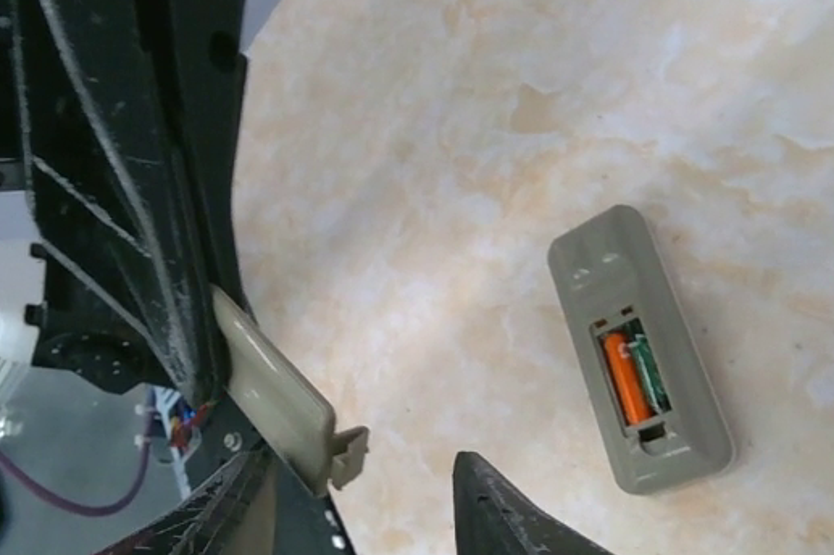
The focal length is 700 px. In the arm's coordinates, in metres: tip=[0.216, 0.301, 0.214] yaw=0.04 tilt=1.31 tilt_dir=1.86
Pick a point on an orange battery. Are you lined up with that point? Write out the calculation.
Orange battery: pixel (626, 381)
Going straight down, the gripper lands at: (359, 467)
Error right in the image ≈ -0.007 m (measured in the arm's xy plane; from this camera angle, the point appears right of the landing spot)
Error up in the image ≈ 0.067 m
Image right, in the arm's axes = (cos(yaw), sin(yaw)) = (cos(0.04), sin(0.04)) = (0.999, 0.040)
Image up, in the arm's axes = (-sin(yaw), cos(yaw)) = (-0.040, 0.999)
Move = error right × image right + error up × image up = -0.007 × (0.999, 0.040) + 0.067 × (-0.040, 0.999) = (-0.010, 0.067) m
New position = tip + move = (0.216, 0.301) + (-0.010, 0.067) = (0.206, 0.368) m
Distance to move = √((-0.010)² + 0.067²) = 0.068 m
Lined up (within 0.02 m)? 0.068 ≥ 0.02, so no
